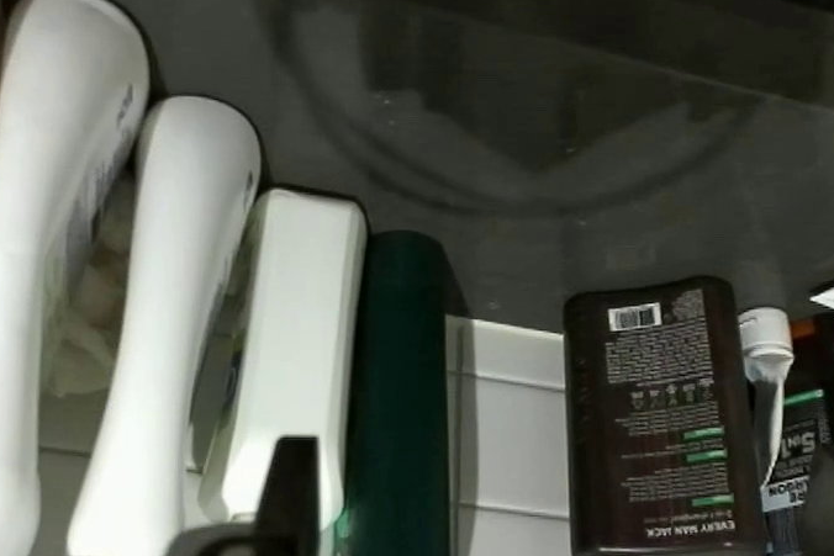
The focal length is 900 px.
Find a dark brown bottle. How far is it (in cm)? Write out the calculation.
Position in the image: (656, 441)
Endpoints: (568, 458), (754, 435)
Apparent size = √((754 − 568)² + (458 − 435)²) = 187 px
Real size ≈ 8.5 cm
Distance from the camera = focal length × real size / apparent size = 900 × 8.5 / 187 = 40.9 cm
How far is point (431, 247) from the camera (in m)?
0.42
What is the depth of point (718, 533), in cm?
39.6
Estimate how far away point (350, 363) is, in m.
0.38
